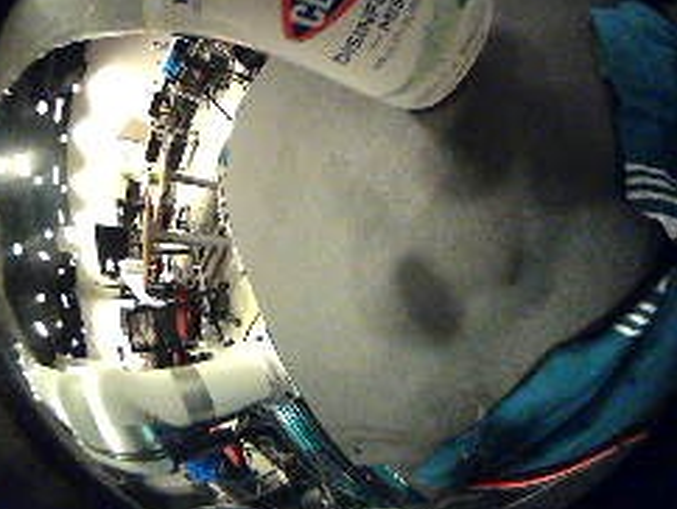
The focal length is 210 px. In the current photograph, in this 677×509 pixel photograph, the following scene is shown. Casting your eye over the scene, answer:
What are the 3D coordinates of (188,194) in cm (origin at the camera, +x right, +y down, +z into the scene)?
(-260.2, -85.3, 306.5)

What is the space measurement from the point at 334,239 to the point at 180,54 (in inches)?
192.65

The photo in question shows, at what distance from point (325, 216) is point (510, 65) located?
19.1 centimetres

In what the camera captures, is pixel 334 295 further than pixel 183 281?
No

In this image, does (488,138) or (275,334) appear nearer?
(488,138)

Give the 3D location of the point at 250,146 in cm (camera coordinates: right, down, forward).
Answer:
(-13.8, -15.5, 27.5)

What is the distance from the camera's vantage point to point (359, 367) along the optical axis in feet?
0.558

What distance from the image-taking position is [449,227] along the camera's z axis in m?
0.122

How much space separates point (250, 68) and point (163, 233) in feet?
6.959

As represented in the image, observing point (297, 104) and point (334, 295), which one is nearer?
point (334, 295)

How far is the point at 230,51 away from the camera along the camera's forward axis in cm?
179.9

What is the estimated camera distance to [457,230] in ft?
0.389

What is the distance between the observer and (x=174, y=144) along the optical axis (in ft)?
9.164

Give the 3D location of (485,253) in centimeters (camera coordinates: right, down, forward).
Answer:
(8.6, 0.4, 10.9)

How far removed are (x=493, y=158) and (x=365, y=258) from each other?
4.46 inches

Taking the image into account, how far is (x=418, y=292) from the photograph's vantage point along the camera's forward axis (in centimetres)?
13.7

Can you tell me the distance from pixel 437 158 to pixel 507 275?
0.087 meters

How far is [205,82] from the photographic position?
242.9cm

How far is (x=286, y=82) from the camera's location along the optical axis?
0.728 feet

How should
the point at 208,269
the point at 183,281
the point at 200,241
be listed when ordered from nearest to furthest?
the point at 200,241, the point at 208,269, the point at 183,281

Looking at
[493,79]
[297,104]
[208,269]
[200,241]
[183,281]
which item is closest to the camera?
[493,79]

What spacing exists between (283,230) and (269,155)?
0.105 m

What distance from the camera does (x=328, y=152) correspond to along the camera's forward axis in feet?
0.585
